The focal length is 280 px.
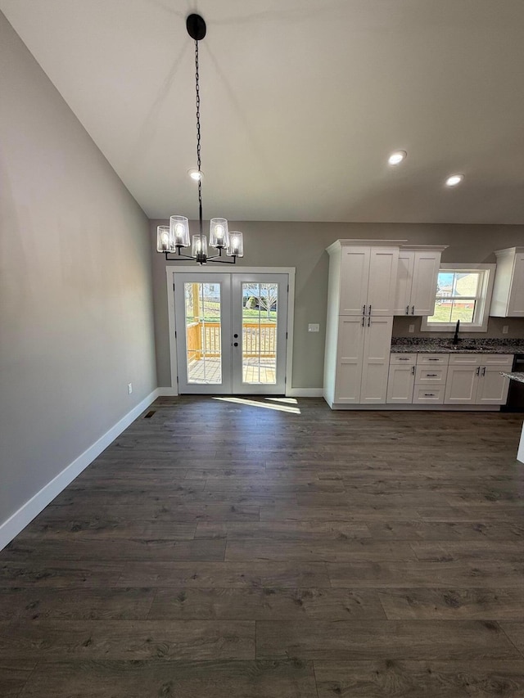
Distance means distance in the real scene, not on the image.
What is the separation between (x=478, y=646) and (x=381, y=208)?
13.6 feet

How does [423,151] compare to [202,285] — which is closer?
[423,151]

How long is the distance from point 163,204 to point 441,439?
4517 millimetres

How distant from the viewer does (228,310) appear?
14.0 ft

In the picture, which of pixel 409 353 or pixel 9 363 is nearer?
pixel 9 363

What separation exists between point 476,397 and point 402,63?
3.90 metres

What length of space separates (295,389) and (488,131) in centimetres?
367

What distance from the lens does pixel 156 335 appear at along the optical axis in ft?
14.4

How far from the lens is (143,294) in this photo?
3.93m

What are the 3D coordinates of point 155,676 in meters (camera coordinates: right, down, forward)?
(-0.44, 1.35, 1.16)

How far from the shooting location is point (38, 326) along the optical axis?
2.09 meters

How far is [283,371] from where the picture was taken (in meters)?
4.48

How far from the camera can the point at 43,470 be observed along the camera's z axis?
2137 mm

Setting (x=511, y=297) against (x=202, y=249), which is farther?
(x=511, y=297)

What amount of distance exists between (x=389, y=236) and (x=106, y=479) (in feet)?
15.0

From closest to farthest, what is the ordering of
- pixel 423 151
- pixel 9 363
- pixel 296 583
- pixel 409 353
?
pixel 296 583, pixel 9 363, pixel 423 151, pixel 409 353

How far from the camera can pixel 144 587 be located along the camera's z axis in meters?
1.52

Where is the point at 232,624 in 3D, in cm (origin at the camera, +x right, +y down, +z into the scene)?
(-14, 133, 135)

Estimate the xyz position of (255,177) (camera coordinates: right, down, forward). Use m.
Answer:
(-0.08, -2.00, 3.29)

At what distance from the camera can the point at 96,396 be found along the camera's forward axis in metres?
2.83

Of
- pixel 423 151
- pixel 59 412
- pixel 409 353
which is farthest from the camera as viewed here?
pixel 409 353

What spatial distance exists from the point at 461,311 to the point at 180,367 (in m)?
4.44

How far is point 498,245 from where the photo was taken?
4.16 meters
